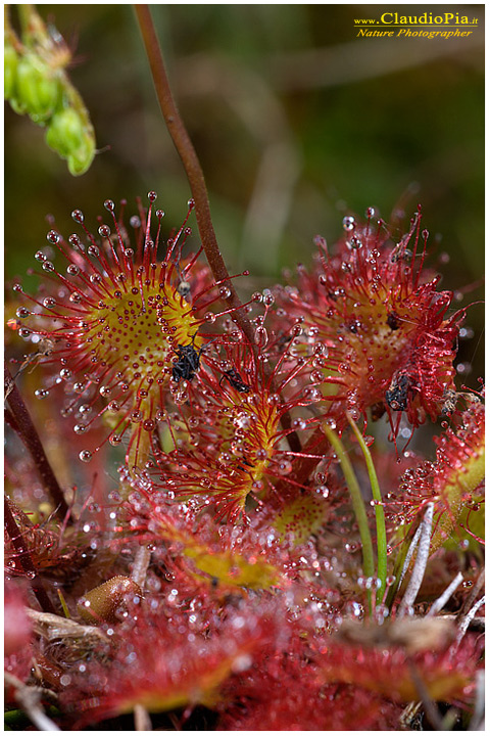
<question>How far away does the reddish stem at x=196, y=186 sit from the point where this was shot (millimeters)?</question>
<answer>68 mm</answer>
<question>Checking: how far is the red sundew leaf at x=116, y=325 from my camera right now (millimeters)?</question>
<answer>70 mm</answer>
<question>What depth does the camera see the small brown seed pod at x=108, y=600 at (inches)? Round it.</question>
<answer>3 in</answer>
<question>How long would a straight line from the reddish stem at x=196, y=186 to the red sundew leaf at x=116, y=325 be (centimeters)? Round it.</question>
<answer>1 cm</answer>
